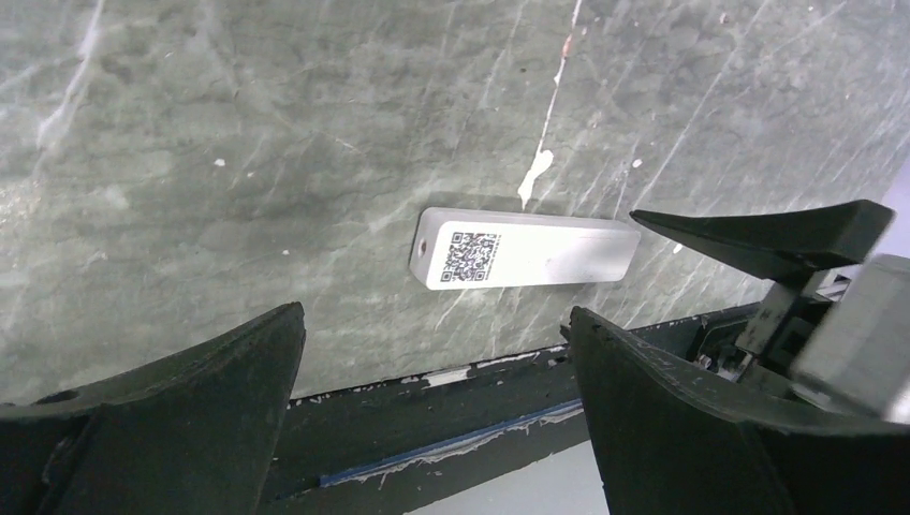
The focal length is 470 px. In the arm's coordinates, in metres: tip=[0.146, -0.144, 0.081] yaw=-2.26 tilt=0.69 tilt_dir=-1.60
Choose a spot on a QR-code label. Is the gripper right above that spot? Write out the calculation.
QR-code label: pixel (472, 249)
Where the gripper would land: (348, 232)
Error right in the picture ≈ 0.051 m
Error up in the picture ≈ -0.012 m
Picture right, in the arm's axes = (cos(yaw), sin(yaw)) = (cos(-2.26), sin(-2.26)) = (-0.636, -0.772)
Picture up, in the arm's axes = (-sin(yaw), cos(yaw)) = (0.772, -0.636)
Move = error right × picture right + error up × picture up = 0.051 × (-0.636, -0.772) + (-0.012) × (0.772, -0.636) = (-0.042, -0.032) m
Goal = tip + move = (0.146, -0.144) + (-0.042, -0.032) = (0.104, -0.176) m
Distance to move = √((-0.042)² + (-0.032)²) = 0.053 m
Lined up (within 0.02 m)? 0.053 ≥ 0.02, so no
